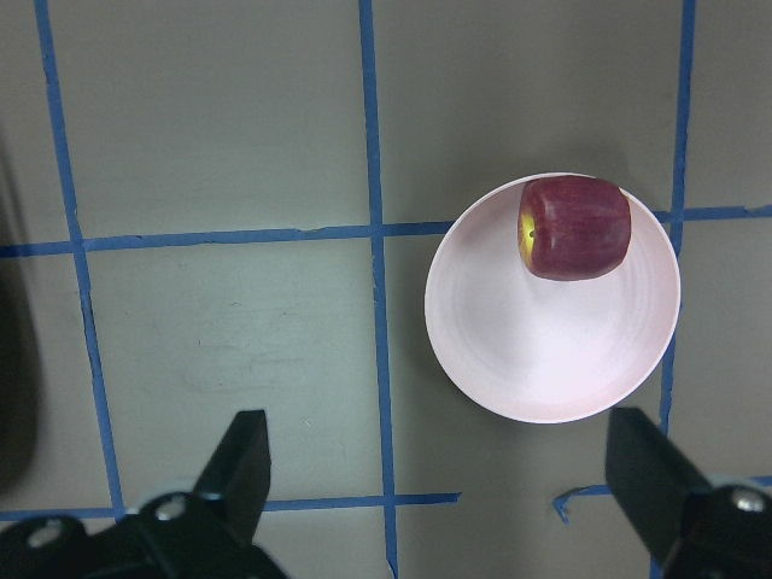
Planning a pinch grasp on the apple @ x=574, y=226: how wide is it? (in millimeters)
about 78 millimeters
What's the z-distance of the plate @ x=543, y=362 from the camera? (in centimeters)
about 46.9 centimeters
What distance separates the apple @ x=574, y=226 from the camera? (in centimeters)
about 37.7 centimeters
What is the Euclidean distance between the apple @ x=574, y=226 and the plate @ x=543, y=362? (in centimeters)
about 13.9 centimeters
